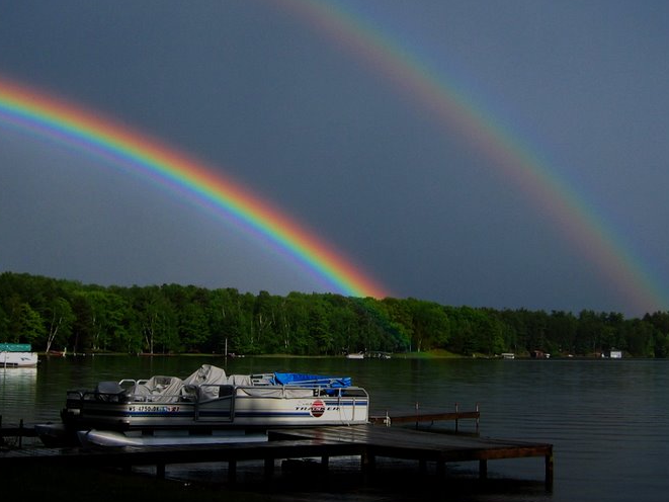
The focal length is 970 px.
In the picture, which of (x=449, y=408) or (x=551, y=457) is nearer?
(x=551, y=457)

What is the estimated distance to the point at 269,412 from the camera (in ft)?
121

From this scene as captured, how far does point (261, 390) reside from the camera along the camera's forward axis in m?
37.5

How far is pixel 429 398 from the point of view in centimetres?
7754

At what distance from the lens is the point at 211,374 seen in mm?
39130

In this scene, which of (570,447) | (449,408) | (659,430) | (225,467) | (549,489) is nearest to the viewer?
(549,489)

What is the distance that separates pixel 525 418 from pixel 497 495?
32.3 meters

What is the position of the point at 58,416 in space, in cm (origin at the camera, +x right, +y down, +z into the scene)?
(-1435, 860, 5103)

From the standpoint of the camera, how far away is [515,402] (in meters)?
76.7

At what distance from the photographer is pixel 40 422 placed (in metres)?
43.8

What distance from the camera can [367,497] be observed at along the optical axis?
27.0 metres

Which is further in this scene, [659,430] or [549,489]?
[659,430]

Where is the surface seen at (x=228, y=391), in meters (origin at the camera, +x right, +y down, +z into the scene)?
(-3.99, 5.28, 36.77)

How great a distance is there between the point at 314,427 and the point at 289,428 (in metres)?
0.96

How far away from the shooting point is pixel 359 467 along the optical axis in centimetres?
3514

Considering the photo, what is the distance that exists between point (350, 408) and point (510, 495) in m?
11.1

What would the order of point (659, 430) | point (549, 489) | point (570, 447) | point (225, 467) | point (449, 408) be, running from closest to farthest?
point (549, 489)
point (225, 467)
point (570, 447)
point (659, 430)
point (449, 408)

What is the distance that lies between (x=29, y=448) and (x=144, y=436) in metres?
9.59

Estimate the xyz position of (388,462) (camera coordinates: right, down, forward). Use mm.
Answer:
(2064, 8105, 37399)

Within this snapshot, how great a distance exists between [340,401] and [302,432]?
4.39 m

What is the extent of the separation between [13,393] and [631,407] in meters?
47.0

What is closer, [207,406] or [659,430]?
[207,406]

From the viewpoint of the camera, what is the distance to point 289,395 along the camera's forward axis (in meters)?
37.7
